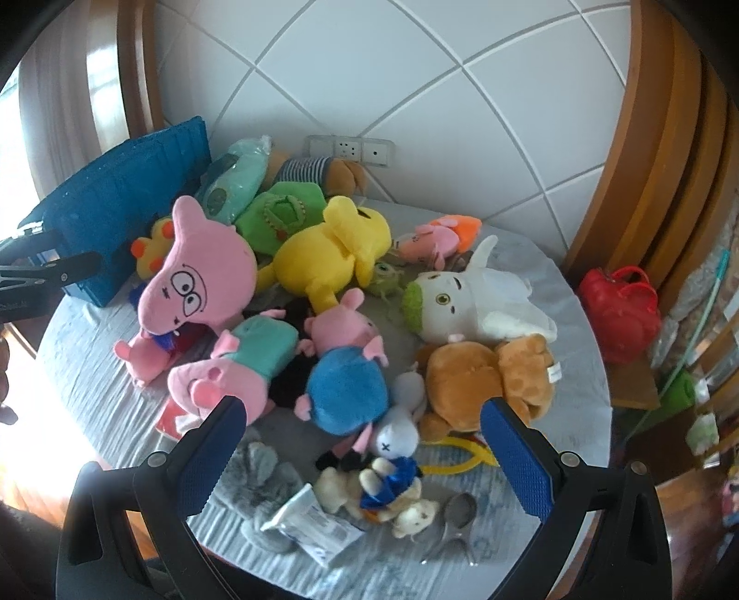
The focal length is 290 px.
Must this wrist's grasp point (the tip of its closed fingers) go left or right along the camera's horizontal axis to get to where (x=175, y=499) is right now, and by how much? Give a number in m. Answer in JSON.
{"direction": "left", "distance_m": 0.052}

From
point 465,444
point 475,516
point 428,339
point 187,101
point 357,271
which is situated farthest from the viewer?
point 187,101

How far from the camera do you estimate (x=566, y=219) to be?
2.228 feet

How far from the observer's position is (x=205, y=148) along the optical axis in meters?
0.67

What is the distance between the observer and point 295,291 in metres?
0.46

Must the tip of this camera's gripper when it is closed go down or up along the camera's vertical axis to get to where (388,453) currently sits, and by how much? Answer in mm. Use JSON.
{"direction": "down", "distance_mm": 120}

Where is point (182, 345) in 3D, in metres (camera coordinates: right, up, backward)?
(-0.309, -0.051, -0.407)

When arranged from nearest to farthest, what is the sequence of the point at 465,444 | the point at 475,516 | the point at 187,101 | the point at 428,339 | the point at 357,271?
the point at 475,516 → the point at 465,444 → the point at 428,339 → the point at 357,271 → the point at 187,101

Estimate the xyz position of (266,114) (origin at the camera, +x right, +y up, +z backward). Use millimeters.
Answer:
(-311, 628, -688)

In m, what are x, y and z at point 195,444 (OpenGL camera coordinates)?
(-0.054, -0.041, -0.071)

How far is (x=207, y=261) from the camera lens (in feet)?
1.05

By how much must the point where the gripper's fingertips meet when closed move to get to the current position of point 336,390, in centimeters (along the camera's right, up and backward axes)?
(-3.4, -4.8, -18.0)

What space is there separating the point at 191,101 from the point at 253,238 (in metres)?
0.74

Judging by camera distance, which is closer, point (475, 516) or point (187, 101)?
point (475, 516)

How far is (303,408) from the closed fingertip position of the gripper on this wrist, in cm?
19.9

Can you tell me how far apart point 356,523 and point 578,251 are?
0.83 meters

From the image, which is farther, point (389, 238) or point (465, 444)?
point (389, 238)

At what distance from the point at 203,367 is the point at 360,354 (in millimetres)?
194

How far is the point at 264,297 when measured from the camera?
0.50m

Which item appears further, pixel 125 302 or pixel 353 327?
pixel 125 302

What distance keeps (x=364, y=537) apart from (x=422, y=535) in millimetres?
72

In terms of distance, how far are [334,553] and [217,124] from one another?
1164mm

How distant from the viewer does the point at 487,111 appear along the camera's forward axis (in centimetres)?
54.3

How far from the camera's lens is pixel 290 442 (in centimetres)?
34.9

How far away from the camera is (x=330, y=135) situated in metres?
0.71

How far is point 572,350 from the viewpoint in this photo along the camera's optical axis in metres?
0.46

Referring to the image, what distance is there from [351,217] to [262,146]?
320mm
